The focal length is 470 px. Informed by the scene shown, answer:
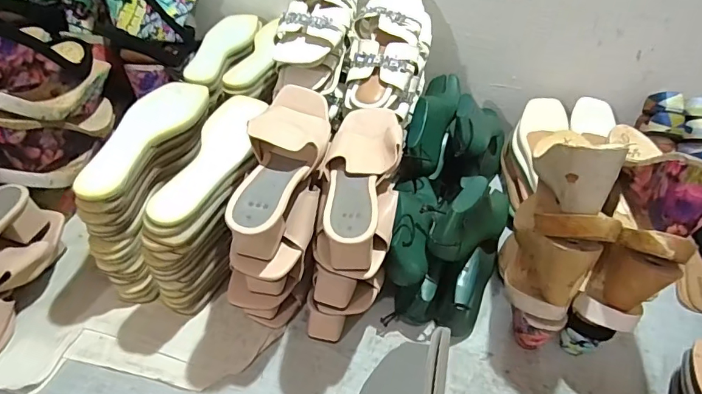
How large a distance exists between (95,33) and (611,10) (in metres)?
0.849

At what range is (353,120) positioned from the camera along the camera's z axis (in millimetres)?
620

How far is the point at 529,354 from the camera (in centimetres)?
65.5

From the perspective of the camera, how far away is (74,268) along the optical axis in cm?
72.8

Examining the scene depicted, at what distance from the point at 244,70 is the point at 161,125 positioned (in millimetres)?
205

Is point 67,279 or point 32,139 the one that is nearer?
point 32,139

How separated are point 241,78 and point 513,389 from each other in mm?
610

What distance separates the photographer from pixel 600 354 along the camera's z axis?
2.137 ft

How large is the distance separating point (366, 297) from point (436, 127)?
0.328 m

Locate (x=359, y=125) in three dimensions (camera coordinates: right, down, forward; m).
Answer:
(0.012, -0.093, 0.613)

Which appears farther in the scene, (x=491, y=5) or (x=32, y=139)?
(x=491, y=5)

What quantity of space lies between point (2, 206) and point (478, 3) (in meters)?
0.769

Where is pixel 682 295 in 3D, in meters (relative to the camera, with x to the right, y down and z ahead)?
(0.519, 0.154, 0.724)

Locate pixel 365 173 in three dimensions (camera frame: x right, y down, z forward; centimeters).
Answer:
(1.8, -2.8, 55.6)

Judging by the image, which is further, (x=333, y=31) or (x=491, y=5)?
(x=491, y=5)

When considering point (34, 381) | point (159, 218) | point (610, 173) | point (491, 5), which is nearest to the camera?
point (610, 173)

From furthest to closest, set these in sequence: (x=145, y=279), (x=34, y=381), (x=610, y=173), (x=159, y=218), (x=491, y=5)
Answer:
(x=491, y=5)
(x=145, y=279)
(x=34, y=381)
(x=159, y=218)
(x=610, y=173)

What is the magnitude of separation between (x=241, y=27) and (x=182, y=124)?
0.309 metres

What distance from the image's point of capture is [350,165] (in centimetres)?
56.3

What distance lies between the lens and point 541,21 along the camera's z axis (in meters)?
0.785

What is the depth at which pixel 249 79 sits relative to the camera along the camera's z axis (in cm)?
76.5

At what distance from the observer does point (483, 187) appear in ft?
2.141

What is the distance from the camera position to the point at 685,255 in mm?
470
